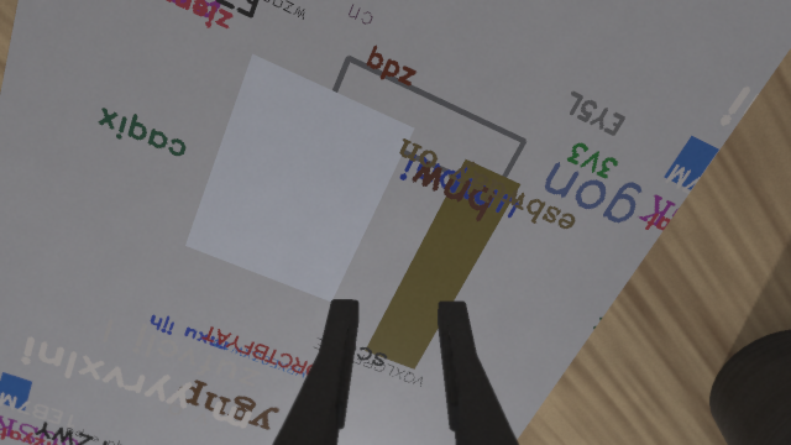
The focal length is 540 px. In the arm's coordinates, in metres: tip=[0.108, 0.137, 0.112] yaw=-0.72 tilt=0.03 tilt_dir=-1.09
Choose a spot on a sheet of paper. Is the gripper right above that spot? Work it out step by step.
Sheet of paper: at (338, 184)
Spot straight below the gripper: (395, 238)
Offset right in the picture ≈ -0.019 m
Offset up in the picture ≈ 0.020 m
Picture right, in the arm's axes = (cos(yaw), sin(yaw)) = (cos(-0.72), sin(-0.72)) = (0.752, -0.659)
Picture up, in the arm's axes = (-sin(yaw), cos(yaw)) = (0.659, 0.752)
Move = offset right × picture right + offset up × picture up = -0.019 × (0.752, -0.659) + 0.020 × (0.659, 0.752) = (-0.001, 0.028) m
Target = tip + move = (0.108, 0.137) + (-0.001, 0.028) = (0.107, 0.165) m
Distance to move = √((-0.001)² + 0.028²) = 0.028 m
Lined up (within 0.02 m)? 0.028 ≥ 0.02, so no
